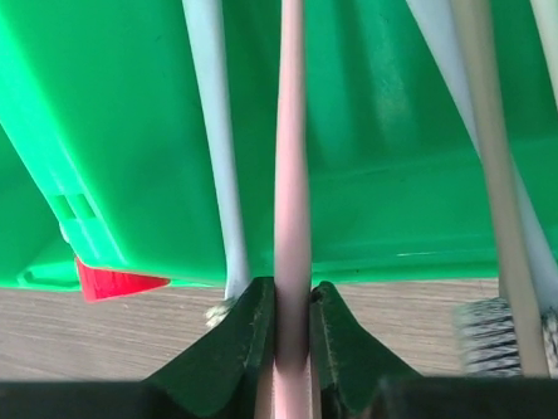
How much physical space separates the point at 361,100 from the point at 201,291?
0.13 metres

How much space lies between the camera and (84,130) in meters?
0.12

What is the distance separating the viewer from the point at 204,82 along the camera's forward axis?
0.14 m

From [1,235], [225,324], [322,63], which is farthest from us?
[1,235]

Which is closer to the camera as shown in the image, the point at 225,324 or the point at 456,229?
the point at 225,324

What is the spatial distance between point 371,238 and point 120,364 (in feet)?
0.79

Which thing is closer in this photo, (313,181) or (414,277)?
(414,277)

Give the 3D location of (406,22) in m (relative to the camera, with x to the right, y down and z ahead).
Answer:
(0.035, -0.051, 0.148)

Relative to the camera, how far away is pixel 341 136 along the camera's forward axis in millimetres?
174

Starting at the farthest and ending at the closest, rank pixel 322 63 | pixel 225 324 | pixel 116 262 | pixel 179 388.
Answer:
pixel 322 63 > pixel 116 262 > pixel 225 324 > pixel 179 388

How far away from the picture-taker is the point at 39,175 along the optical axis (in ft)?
0.42

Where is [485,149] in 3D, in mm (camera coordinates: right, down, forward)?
(39, -11, 102)

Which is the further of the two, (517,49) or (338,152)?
(338,152)

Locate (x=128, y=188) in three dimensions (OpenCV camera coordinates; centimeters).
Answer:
(-3.5, -0.5, 12.9)

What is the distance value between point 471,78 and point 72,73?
84 millimetres

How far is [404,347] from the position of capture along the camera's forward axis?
0.687 feet

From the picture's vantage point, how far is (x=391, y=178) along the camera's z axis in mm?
165

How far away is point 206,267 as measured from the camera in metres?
0.15

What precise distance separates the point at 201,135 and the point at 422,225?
64mm

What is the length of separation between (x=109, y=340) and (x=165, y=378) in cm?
26.6

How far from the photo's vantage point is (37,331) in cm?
37.3

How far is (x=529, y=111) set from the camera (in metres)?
0.14

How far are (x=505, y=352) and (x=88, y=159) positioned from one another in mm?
97
